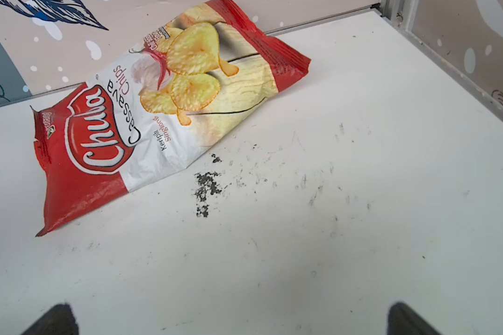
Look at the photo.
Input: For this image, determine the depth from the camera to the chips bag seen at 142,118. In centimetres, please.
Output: 30.8
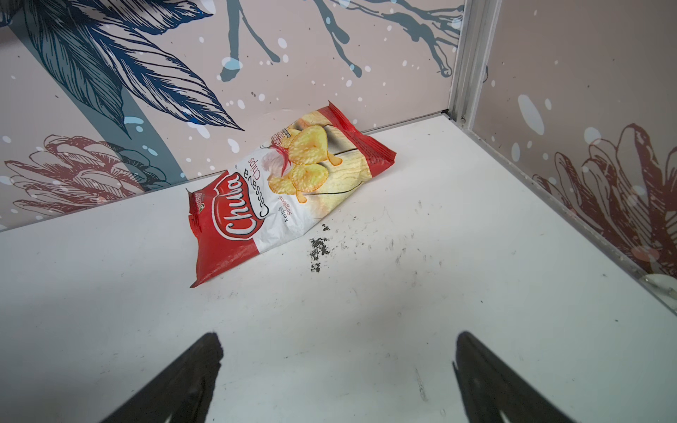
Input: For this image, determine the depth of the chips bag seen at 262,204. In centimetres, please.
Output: 32.3
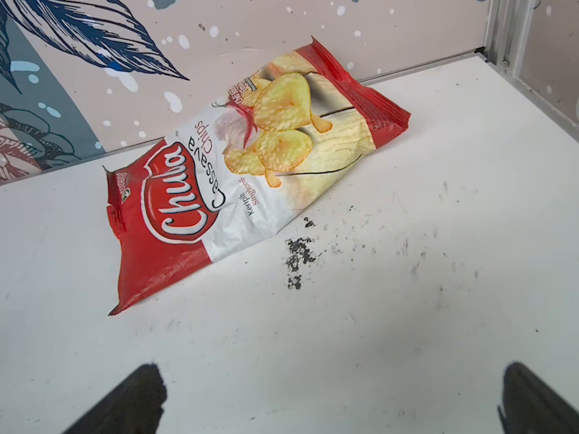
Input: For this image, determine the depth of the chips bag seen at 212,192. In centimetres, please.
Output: 32.0
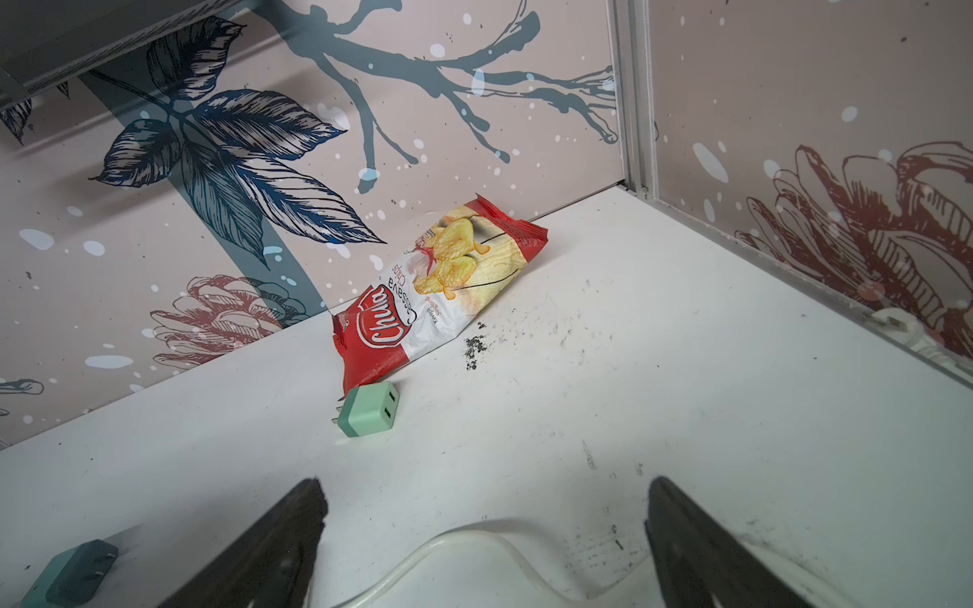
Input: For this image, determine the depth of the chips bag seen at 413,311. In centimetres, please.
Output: 40.6
